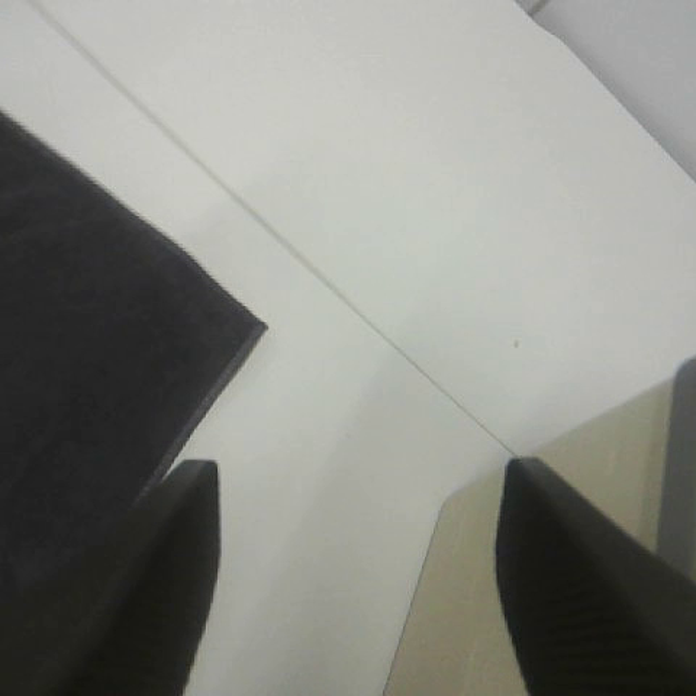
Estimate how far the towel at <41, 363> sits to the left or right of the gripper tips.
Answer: left 15.6 cm
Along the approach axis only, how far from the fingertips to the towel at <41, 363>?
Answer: about 23.8 cm
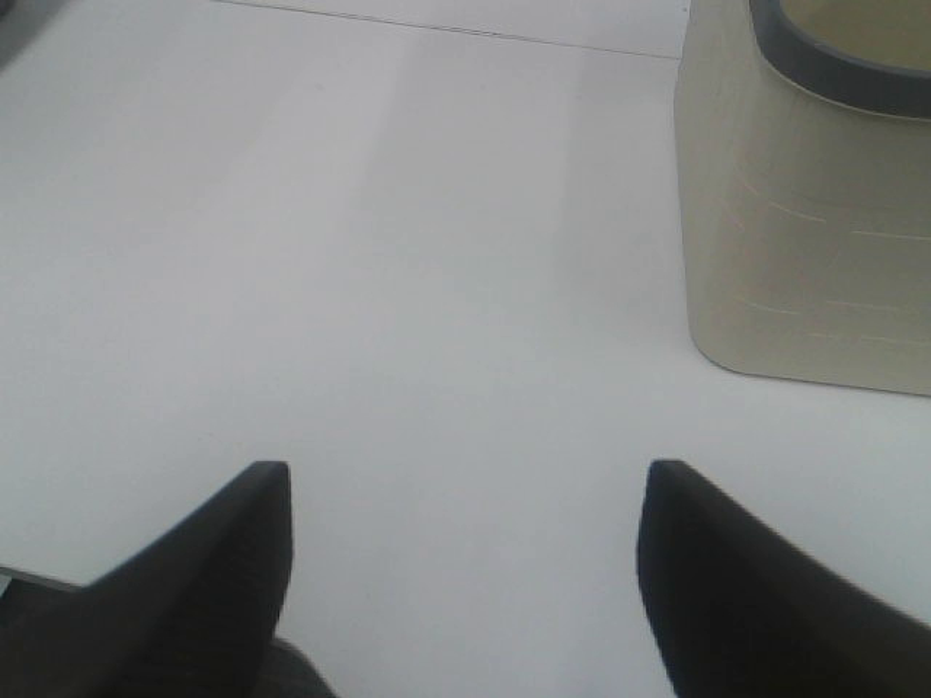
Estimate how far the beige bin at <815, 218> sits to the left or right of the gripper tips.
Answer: right 16.2 cm
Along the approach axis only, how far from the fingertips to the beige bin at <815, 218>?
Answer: about 22.2 cm
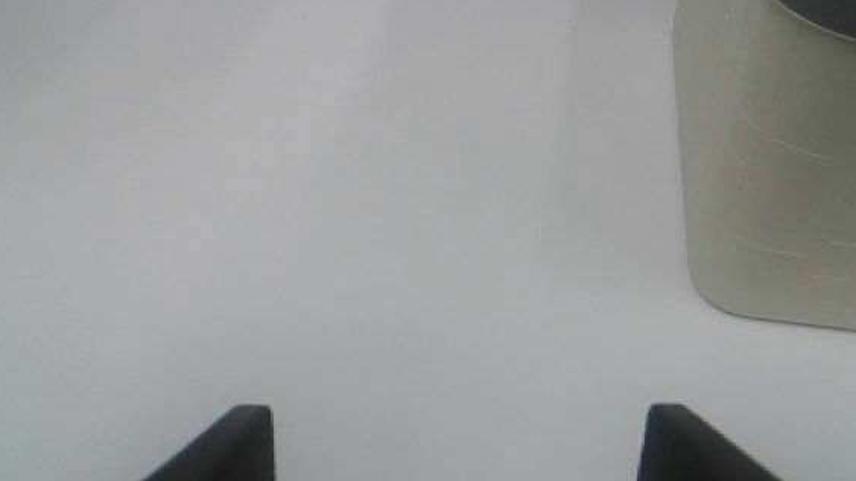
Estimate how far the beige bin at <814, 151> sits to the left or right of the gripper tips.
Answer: right 16.0 cm
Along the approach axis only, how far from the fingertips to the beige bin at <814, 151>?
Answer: about 22.3 cm
